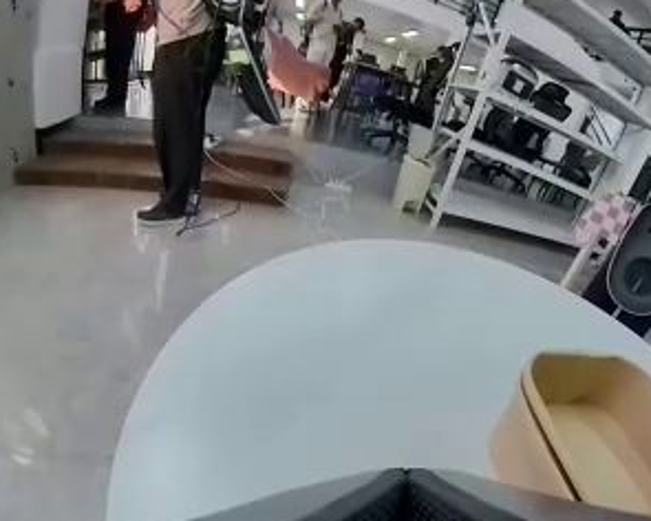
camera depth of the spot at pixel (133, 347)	100 cm
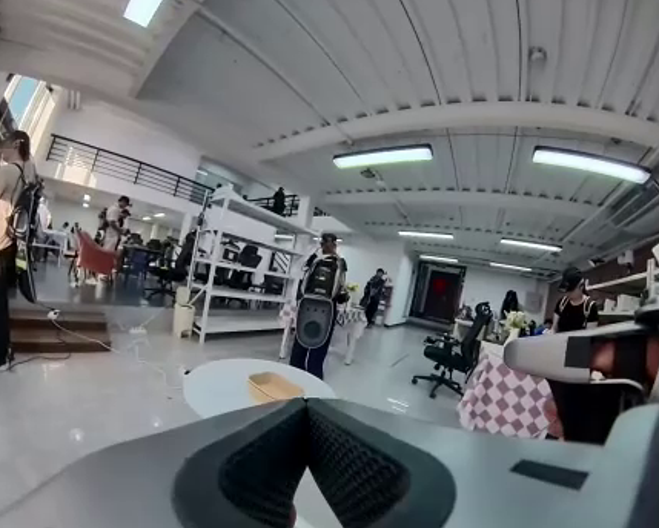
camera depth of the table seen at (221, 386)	62 cm
